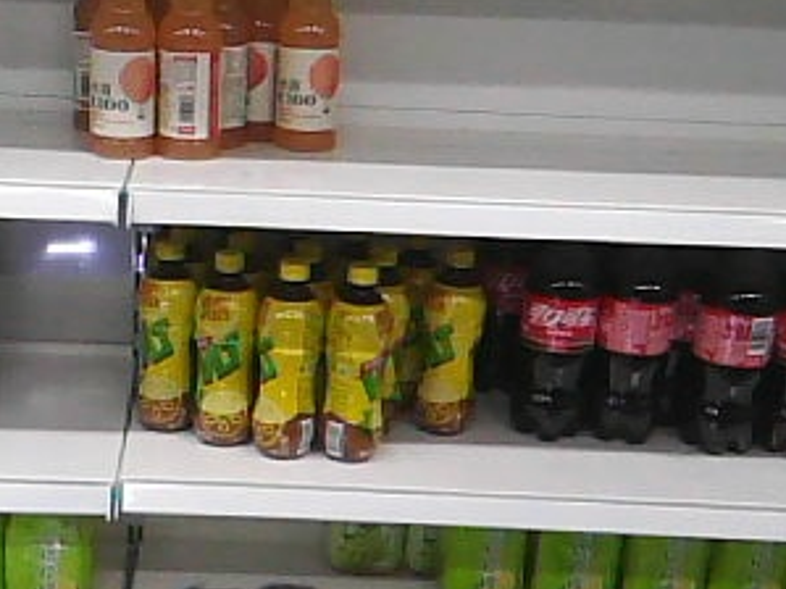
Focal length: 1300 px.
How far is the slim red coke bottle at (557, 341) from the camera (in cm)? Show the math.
True size ≈ 7.9 cm
Edge pixels: (518, 336), (593, 346)
Apparent size = √((593 − 518)² + (346 − 336)²) = 76 px
Depth = focal length × true size ÷ apparent size = 1300 × 7.9 ÷ 76 = 135.1 cm
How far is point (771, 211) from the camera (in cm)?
119.1
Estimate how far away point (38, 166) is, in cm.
122.9
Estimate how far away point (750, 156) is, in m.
1.411
